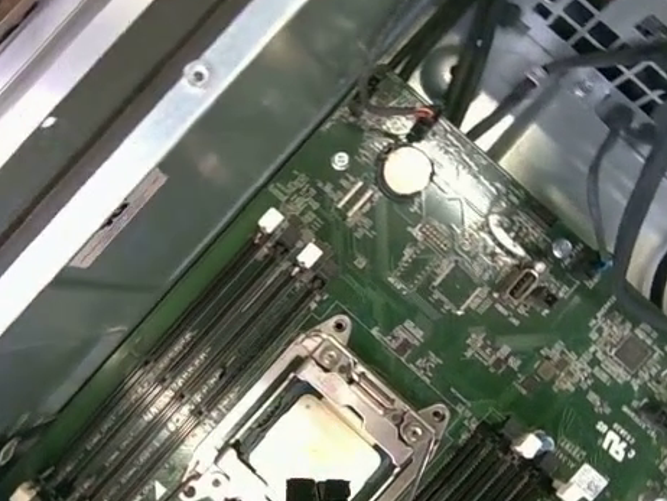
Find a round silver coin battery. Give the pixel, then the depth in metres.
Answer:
(404,171), 0.243 metres

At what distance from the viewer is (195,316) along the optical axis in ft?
0.768

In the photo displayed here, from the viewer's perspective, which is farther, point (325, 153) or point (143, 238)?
point (325, 153)

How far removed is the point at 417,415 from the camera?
23.6 cm

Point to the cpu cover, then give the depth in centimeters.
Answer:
(380, 397), 23.3 centimeters

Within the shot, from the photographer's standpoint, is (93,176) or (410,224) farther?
(410,224)

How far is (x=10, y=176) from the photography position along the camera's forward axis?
89 millimetres

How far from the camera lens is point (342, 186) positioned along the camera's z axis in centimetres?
24.6

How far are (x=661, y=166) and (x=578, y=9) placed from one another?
0.289 feet

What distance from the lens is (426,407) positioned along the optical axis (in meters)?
0.241

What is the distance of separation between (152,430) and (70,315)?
0.096 meters

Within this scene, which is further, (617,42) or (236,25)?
(617,42)

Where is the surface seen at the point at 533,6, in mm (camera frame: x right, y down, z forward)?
(86, -105, 261)

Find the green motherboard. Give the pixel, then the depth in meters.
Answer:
[474, 295], 0.247 meters

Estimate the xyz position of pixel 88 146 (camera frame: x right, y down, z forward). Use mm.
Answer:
(-40, -17, 92)

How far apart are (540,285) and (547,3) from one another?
11.8cm

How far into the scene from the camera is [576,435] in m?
0.246

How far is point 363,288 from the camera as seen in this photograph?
0.798 feet

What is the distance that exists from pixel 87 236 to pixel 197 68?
0.033m

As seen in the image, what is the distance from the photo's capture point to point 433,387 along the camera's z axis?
0.242 meters
